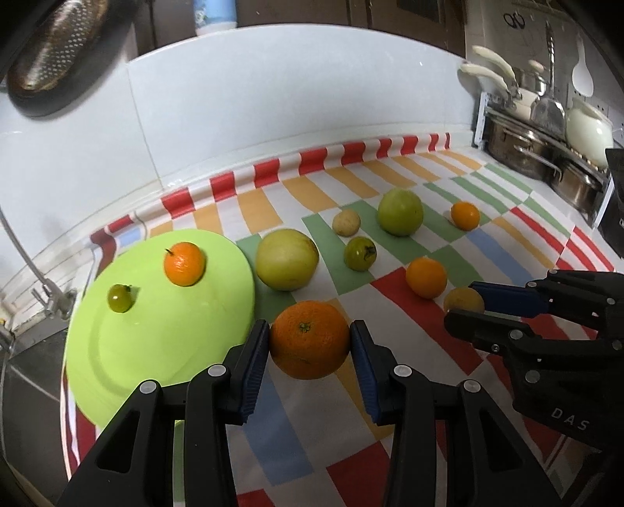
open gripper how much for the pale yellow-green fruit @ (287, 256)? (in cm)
About 4.7 centimetres, judging by the image.
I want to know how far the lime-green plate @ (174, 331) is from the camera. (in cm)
17.3 centimetres or so.
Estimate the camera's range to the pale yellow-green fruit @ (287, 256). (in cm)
It's about 17.5 centimetres away.
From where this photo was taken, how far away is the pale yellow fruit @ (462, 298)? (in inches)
Estimated at 4.9 inches.
